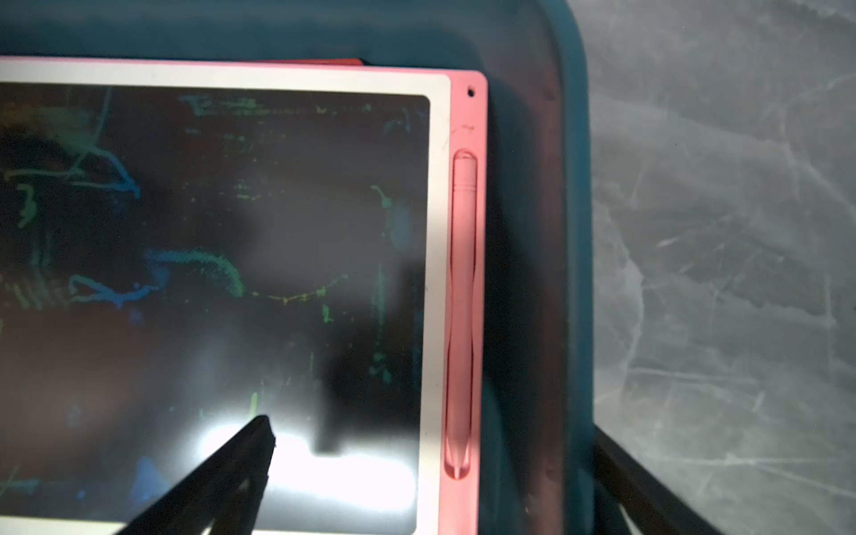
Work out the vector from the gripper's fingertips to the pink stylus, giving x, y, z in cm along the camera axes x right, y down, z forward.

(1.5, 0.1, 2.1)

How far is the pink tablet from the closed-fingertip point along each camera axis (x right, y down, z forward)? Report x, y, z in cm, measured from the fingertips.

(-7.1, -6.6, 2.5)

